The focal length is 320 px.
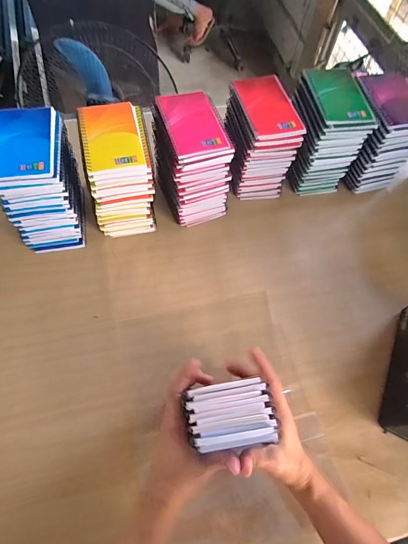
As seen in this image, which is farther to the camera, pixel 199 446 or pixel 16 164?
pixel 16 164

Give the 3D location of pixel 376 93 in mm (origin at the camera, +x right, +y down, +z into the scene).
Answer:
(303, -313, 566)

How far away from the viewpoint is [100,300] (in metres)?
0.52

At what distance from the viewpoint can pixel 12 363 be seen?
1.566ft

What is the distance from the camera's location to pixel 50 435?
437mm

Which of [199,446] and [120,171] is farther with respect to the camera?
[120,171]

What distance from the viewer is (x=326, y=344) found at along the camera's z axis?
51.8cm

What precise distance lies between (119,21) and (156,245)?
182.3 cm

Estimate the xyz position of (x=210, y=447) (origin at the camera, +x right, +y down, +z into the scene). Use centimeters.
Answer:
(0.6, 17.6, 32.4)

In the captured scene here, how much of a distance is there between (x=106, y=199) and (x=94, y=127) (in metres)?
0.11

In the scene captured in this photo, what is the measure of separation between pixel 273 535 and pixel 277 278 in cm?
35.9

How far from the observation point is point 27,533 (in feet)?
1.26

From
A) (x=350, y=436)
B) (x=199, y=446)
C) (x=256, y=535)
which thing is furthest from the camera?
(x=350, y=436)

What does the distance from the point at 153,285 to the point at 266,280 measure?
0.645 feet

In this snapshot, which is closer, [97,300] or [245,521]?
[245,521]

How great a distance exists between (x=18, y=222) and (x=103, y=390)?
0.938 ft

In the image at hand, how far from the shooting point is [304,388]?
1.569ft

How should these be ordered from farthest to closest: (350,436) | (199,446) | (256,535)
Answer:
(350,436), (256,535), (199,446)

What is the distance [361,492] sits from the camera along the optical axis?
1.387ft

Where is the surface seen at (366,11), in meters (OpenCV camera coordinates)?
(0.764, -1.226, 1.516)

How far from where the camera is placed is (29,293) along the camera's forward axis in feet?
1.73

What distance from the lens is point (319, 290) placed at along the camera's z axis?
56.7 centimetres

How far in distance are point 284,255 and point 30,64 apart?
7.196ft
